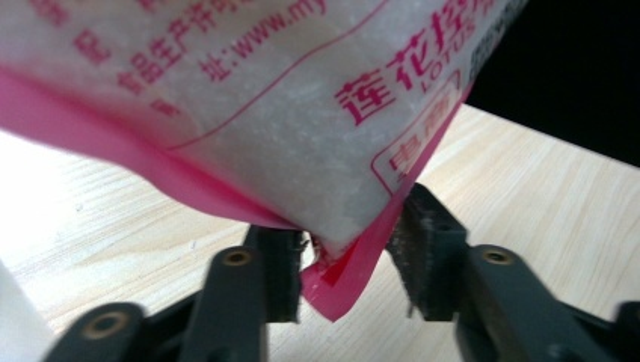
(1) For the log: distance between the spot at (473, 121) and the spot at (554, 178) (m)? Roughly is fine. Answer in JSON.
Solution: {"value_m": 0.09}
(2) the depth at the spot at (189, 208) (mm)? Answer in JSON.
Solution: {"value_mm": 181}
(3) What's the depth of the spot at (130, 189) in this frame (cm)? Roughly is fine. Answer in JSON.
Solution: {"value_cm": 19}
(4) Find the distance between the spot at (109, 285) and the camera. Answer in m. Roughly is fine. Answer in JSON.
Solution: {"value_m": 0.14}
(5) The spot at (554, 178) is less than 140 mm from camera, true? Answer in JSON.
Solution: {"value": false}
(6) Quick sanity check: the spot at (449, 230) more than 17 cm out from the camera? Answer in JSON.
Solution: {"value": false}
